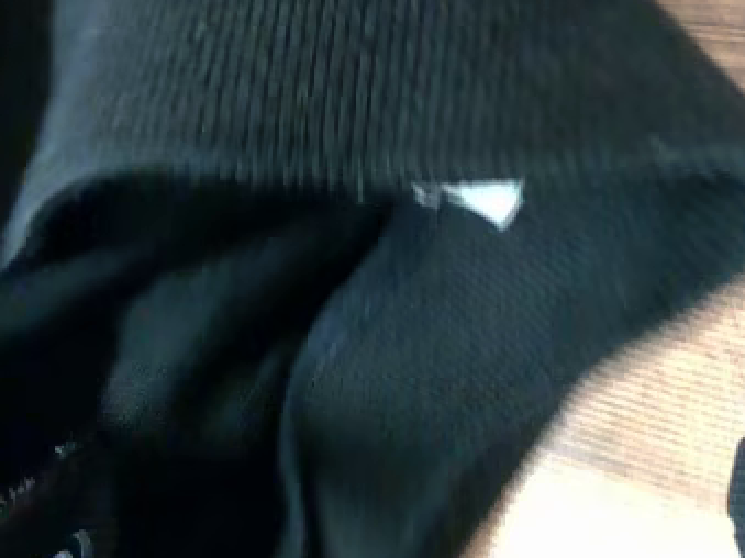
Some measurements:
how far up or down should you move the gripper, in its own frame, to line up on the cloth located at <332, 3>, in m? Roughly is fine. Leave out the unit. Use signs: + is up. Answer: 0.06
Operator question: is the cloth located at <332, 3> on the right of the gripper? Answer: no
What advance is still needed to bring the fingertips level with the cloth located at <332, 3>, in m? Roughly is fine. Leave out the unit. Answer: 0.02
